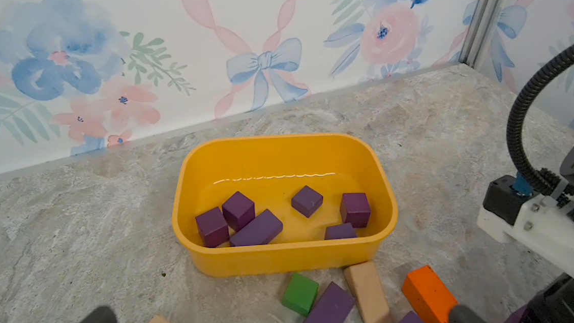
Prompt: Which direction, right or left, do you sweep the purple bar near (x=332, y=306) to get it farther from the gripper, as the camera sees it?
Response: Right.

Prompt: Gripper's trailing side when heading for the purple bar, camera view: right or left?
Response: Left.

